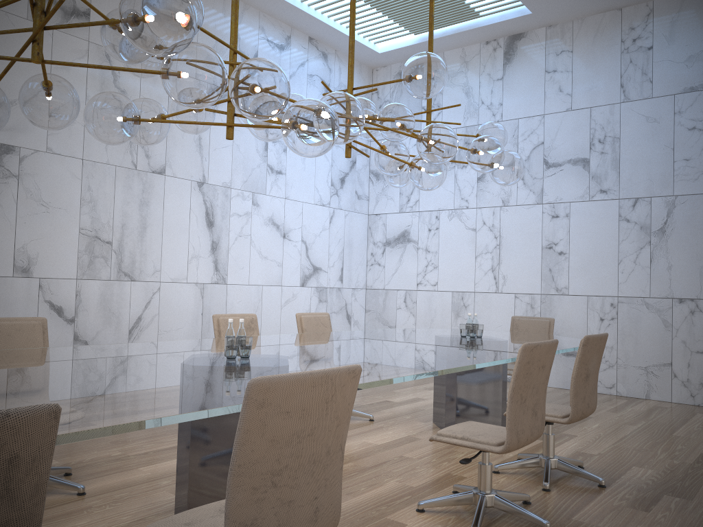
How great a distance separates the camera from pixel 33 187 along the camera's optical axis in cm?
595

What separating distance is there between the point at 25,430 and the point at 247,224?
7075 millimetres

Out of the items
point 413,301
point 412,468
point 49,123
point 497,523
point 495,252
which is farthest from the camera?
point 413,301

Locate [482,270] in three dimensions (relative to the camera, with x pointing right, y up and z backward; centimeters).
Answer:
(193, -11, -892)

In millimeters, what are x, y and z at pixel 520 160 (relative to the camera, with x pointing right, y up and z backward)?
(1307, 793, -4703)

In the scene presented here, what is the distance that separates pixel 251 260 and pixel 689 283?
17.9 ft

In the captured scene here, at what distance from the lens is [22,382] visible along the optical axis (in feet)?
7.75

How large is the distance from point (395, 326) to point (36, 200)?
5645 millimetres

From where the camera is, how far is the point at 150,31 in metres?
2.19

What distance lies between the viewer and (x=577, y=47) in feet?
27.0

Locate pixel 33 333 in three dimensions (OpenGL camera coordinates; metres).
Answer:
(-2.00, -0.44, -3.84)

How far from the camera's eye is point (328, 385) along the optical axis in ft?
6.06

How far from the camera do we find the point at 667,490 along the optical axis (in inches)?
155

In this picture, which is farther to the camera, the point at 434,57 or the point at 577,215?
the point at 577,215

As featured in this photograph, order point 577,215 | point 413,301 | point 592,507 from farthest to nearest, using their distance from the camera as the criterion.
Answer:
point 413,301 → point 577,215 → point 592,507

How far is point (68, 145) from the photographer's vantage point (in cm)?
623

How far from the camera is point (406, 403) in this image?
22.1ft

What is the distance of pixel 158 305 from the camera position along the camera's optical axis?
278 inches

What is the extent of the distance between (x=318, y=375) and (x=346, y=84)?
864 cm

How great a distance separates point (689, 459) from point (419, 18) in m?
6.55

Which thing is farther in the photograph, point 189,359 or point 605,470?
point 605,470

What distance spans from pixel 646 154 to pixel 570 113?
45.9 inches

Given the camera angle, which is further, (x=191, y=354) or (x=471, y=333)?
(x=471, y=333)
